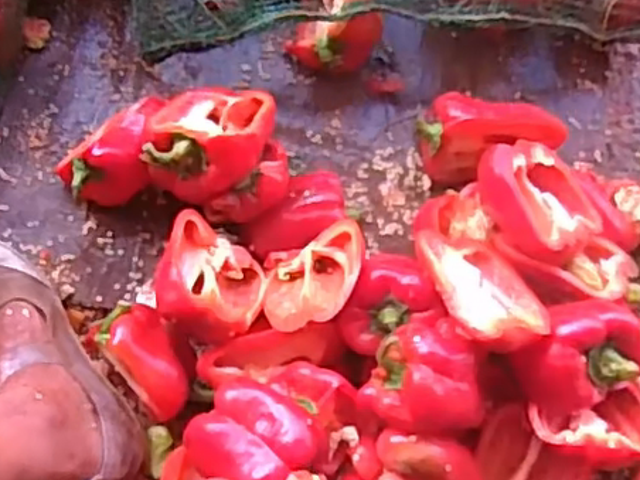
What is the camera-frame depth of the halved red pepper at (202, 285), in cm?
64.1
